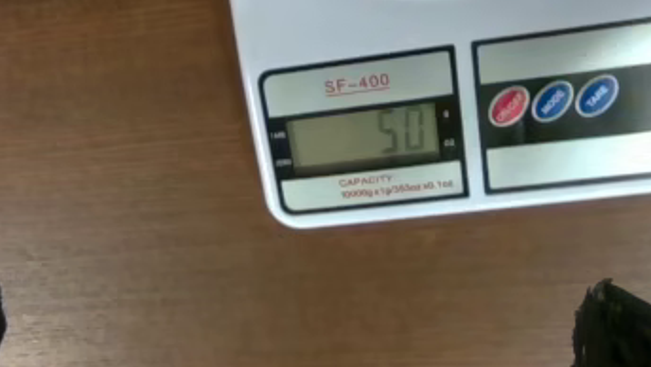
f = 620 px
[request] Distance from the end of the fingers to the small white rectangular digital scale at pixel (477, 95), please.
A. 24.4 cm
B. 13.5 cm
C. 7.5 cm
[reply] B
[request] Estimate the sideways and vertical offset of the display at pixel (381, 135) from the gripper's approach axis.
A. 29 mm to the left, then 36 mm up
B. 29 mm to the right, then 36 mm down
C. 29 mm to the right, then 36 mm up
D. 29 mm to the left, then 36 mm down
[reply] B
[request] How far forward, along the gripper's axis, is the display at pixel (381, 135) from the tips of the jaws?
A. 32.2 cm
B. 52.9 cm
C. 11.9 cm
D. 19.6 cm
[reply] C
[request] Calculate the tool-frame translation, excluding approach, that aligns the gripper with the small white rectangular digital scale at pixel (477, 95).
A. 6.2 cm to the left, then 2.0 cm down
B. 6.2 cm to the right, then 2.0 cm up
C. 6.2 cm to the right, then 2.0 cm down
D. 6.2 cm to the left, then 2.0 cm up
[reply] C
